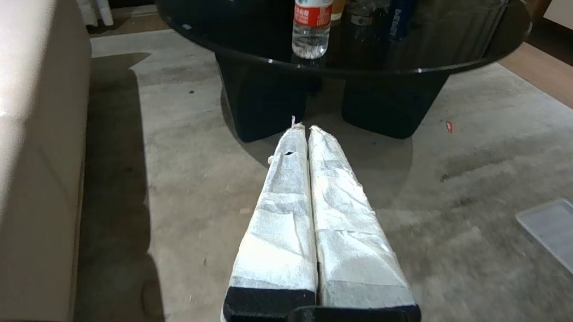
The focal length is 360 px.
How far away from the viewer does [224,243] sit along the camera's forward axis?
86.7 centimetres

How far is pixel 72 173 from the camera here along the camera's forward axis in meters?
0.71

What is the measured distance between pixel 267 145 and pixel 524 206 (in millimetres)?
752

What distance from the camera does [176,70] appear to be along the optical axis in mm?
1441

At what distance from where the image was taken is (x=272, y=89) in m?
1.01

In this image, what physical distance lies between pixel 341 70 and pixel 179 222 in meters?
0.56

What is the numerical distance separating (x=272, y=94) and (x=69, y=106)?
520mm

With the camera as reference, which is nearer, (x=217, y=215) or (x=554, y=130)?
(x=217, y=215)

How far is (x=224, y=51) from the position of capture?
0.68 metres

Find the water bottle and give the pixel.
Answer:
[312,10]

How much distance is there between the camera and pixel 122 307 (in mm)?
739

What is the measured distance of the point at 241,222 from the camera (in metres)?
0.91

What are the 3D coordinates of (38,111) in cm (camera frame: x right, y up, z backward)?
(-42.6, 8.6, -58.3)

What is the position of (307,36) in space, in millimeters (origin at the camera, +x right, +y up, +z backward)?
(35, 220, -622)

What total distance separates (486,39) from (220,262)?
77.2cm

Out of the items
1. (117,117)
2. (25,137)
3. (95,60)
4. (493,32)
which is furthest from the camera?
(95,60)

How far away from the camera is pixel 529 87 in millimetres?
1471

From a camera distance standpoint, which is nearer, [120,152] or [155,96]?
[120,152]
